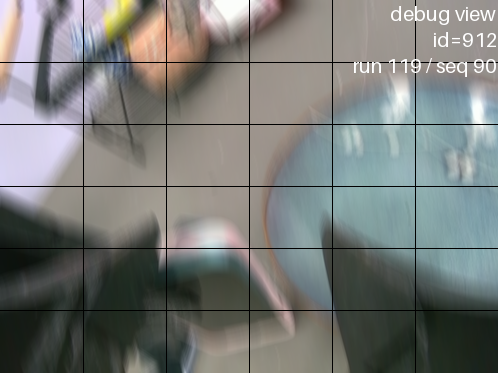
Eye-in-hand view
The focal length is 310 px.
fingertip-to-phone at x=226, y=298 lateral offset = left 1 cm
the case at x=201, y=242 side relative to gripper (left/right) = left
